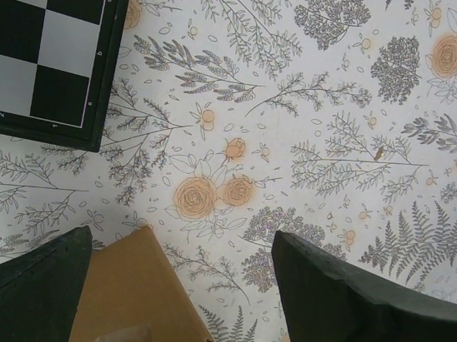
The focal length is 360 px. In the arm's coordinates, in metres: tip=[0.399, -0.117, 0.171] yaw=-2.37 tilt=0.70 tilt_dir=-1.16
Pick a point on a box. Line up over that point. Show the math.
Box: at (139, 336)
Going straight down, the gripper lands at: (127, 175)
Offset right in the image ≈ -0.014 m (measured parallel to the ground, though from here the point appears right of the landing spot)
Offset up in the image ≈ -0.060 m
Image right, in the arm's axes = (cos(yaw), sin(yaw)) = (cos(-2.37), sin(-2.37)) = (-0.717, -0.697)
Image up, in the arm's axes = (-sin(yaw), cos(yaw)) = (0.697, -0.717)
Move = offset right × image right + offset up × image up = -0.014 × (-0.717, -0.697) + (-0.060) × (0.697, -0.717) = (-0.032, 0.053) m
Target = tip + move = (0.399, -0.117) + (-0.032, 0.053) = (0.367, -0.064) m
Distance to move = √((-0.032)² + 0.053²) = 0.062 m
Lined up already (within 0.02 m)? 0.062 ≥ 0.02, so no
